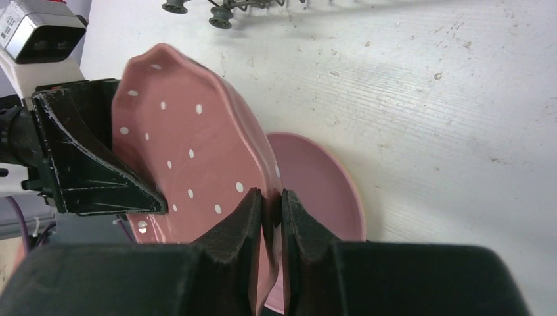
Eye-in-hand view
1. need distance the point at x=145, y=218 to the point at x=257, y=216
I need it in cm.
18.8
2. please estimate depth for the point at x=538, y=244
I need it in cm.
22.8
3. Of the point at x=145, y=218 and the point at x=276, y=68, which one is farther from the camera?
point at x=276, y=68
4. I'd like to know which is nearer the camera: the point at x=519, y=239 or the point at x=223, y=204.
point at x=223, y=204
